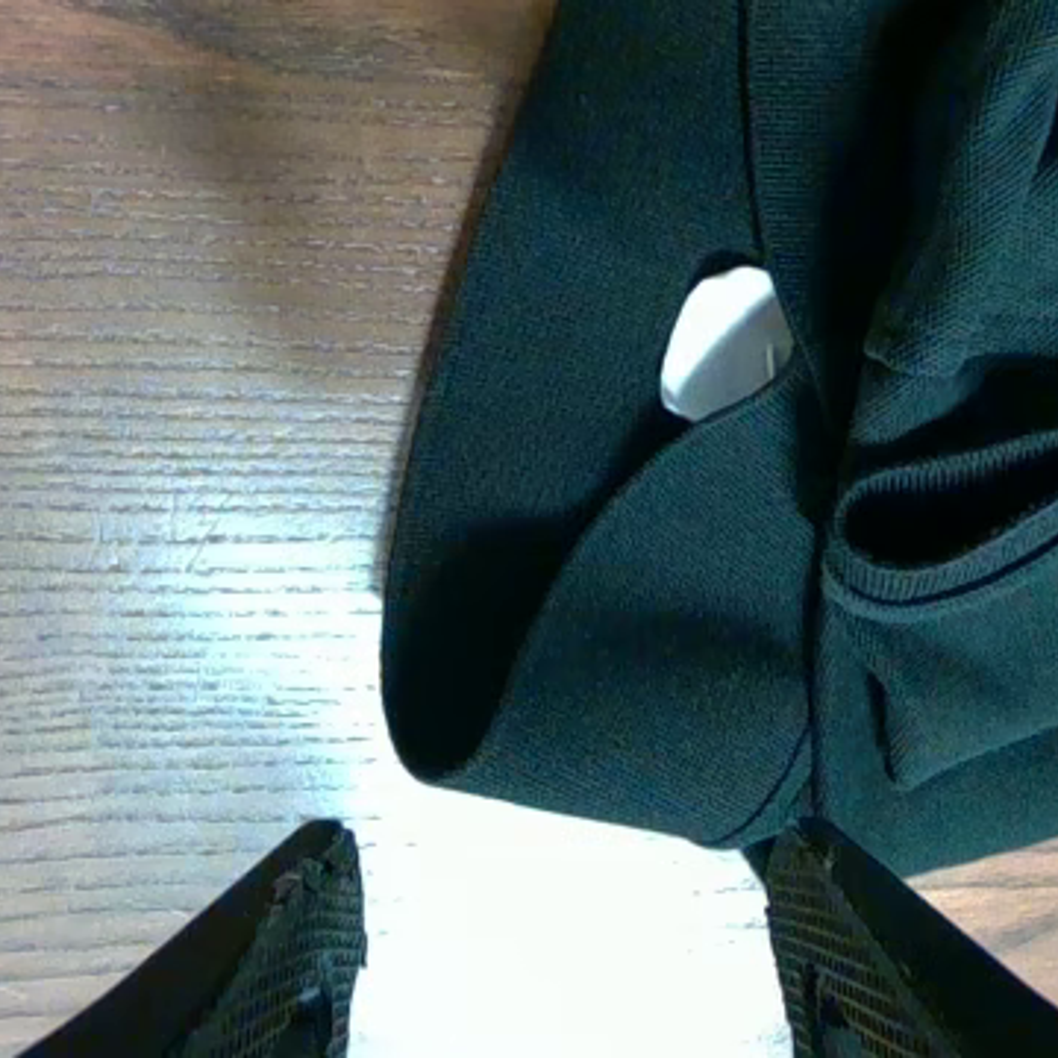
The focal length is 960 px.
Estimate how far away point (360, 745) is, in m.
0.188
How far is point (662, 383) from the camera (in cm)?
16.6
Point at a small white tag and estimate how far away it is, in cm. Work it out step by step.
Pixel: (724, 342)
Edge pixels: (663, 363), (786, 322)
Apparent span = √((786 - 663)² + (363 - 322)²) = 130 px
Actual span ≈ 2.3 cm
Distance = focal length · actual span / apparent span = 960 · 2.3 / 130 = 17.0 cm
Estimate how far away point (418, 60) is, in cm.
14.8
